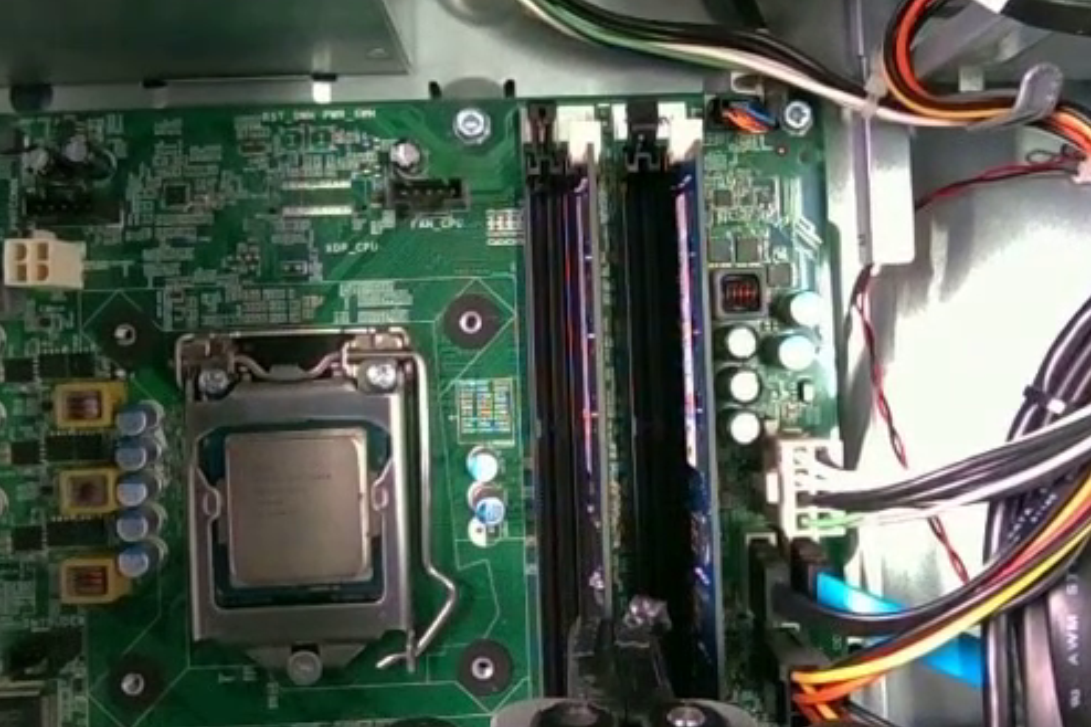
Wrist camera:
Query: Is the width of the square silver processor socket too great for fingers that open to 7 cm? Reply YES or NO.
Result: NO
Query: Does the square silver processor socket need to be pushed right or left to be horizontally centred in the photo?
Result: right
